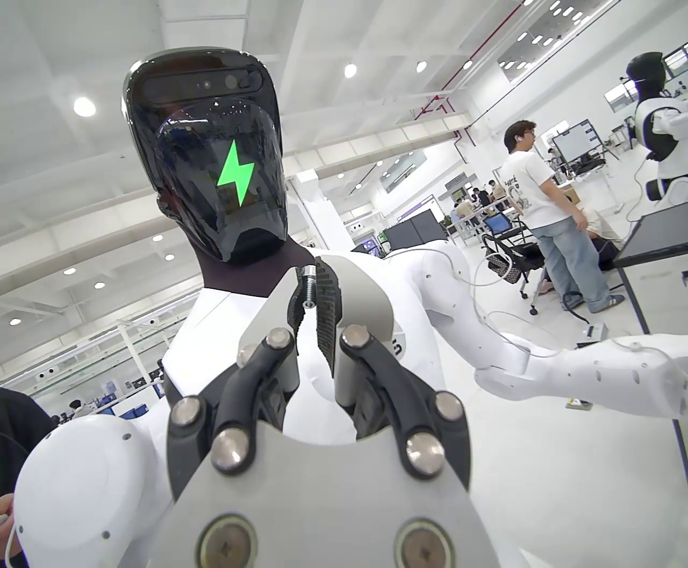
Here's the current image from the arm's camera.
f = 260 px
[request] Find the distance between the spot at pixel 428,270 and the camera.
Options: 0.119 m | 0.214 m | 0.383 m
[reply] 0.383 m
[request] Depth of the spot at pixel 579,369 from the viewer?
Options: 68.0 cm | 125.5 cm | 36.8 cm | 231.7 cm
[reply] 36.8 cm
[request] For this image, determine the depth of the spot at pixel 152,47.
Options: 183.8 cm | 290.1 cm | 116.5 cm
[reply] 290.1 cm
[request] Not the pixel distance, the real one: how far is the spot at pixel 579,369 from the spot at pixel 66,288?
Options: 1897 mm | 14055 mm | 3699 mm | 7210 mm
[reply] 7210 mm
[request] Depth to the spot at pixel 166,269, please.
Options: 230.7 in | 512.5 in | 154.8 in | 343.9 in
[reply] 230.7 in
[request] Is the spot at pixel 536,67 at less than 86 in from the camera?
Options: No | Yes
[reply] No
